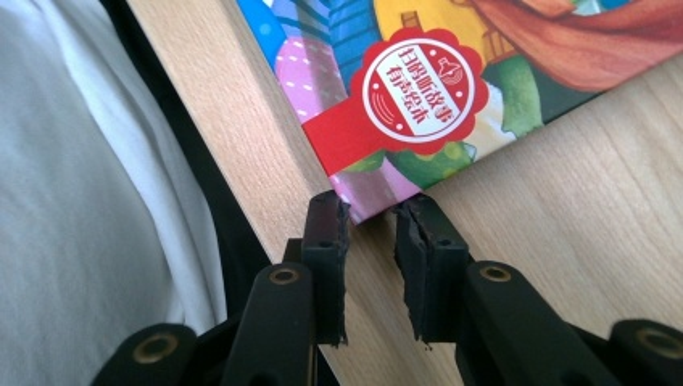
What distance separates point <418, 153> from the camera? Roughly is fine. Point <418, 153> is at a depth of 9 centimeters.
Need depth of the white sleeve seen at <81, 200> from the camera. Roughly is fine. From the lens, the white sleeve seen at <81, 200> is about 15 centimeters away.
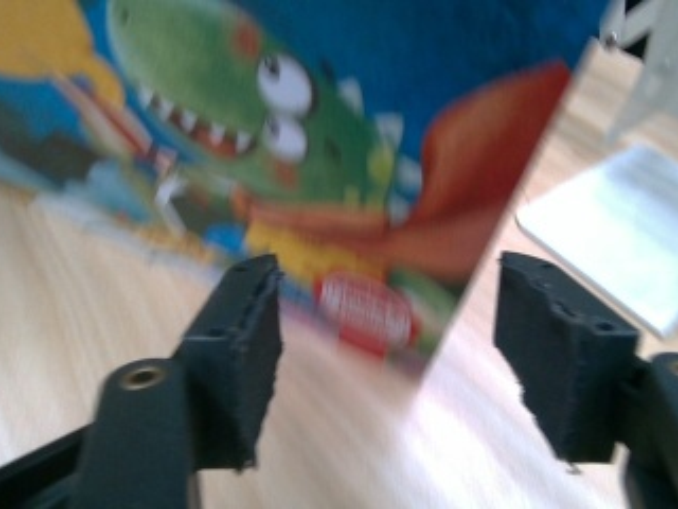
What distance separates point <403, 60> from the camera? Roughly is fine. Point <403, 60> is at a depth of 9 centimeters.
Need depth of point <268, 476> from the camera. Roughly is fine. From the lens, point <268, 476> is about 14 centimeters away.
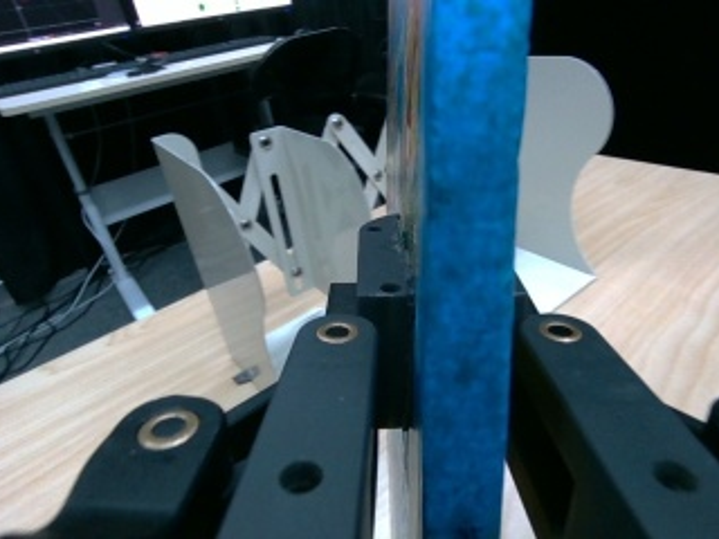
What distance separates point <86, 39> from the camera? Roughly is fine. Point <86, 39> is at a depth of 167 centimeters.
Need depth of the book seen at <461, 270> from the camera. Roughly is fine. From the lens, the book seen at <461, 270> is about 6 centimeters away.
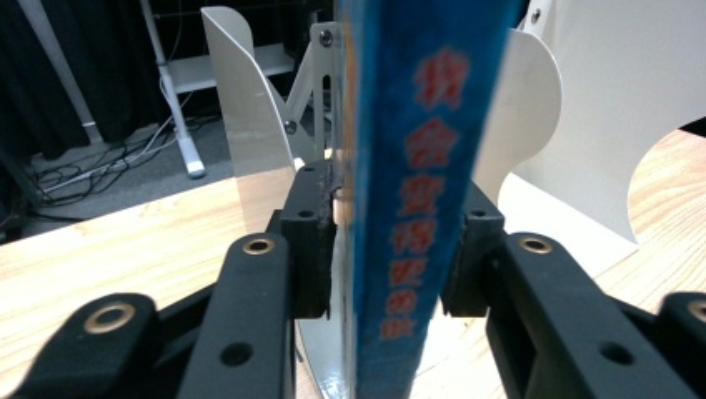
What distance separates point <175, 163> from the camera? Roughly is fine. Point <175, 163> is at a depth of 165 centimeters.
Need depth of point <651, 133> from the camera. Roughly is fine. From the lens, point <651, 133> is about 25 centimeters away.
